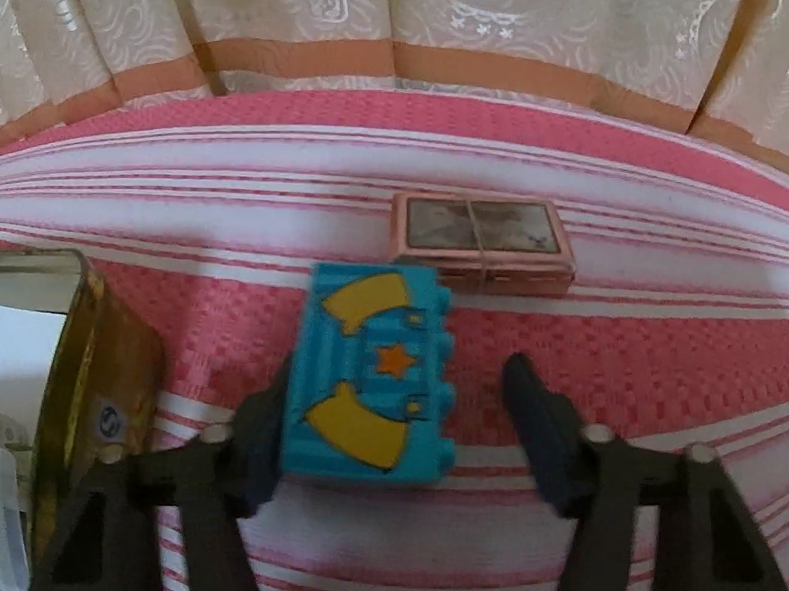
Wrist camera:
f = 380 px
Carrying the pink-and-white striped cloth at (x=663, y=347) to the teal toy block at (x=371, y=372) means a horizontal move to the left in the frame.
If the pink-and-white striped cloth at (x=663, y=347) were picked up and set down at the flat pink box at (x=482, y=238), it would have traveled across the image to the left.
the pink-and-white striped cloth at (x=663, y=347) is the destination; in depth from the camera, the teal toy block at (x=371, y=372) goes farther
Considering only the image's vertical axis, the way the flat pink box at (x=482, y=238) lies from the teal toy block at (x=371, y=372) is up.
